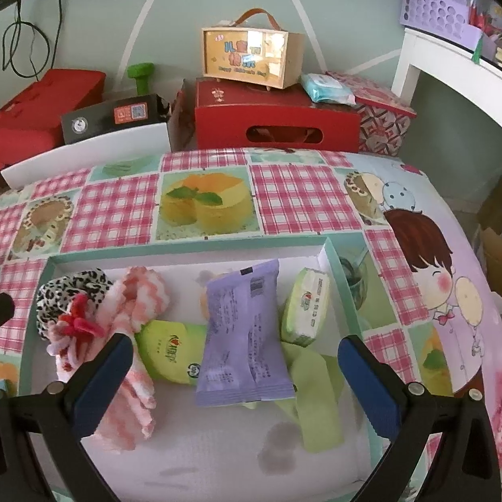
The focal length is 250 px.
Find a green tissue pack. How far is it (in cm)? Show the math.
Position in the image: (307, 305)
Edges: (285, 301), (327, 312)
Apparent span = sqrt((327 - 285)**2 + (312 - 301)**2) = 43 px
Actual span ~ 2.7 cm
Distance = focal length * actual span / apparent span = 250 * 2.7 / 43 = 15.7 cm
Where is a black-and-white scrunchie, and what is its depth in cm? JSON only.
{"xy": [68, 291], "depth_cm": 16.5}
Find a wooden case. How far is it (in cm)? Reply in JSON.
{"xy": [251, 58], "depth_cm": 37.2}
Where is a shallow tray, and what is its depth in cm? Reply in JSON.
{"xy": [343, 297], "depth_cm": 19.7}
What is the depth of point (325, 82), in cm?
38.6
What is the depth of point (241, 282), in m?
0.179
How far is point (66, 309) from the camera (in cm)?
15.3
